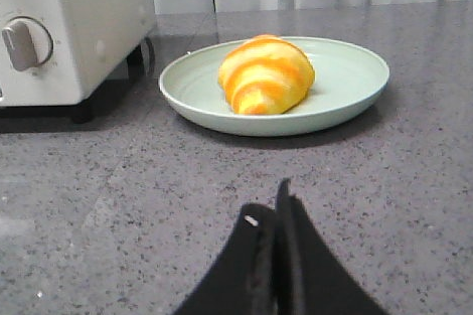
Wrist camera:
How far the fingers are from the bread at (x=265, y=75)?
roughly 27.8 centimeters
How much left-right adjustment before the fingers are lined up with the plate at (x=352, y=74)?
right: 7.7 centimeters
Along the approach axis, how far is the plate at (x=352, y=74) ahead of the jaws?
roughly 34.4 centimeters
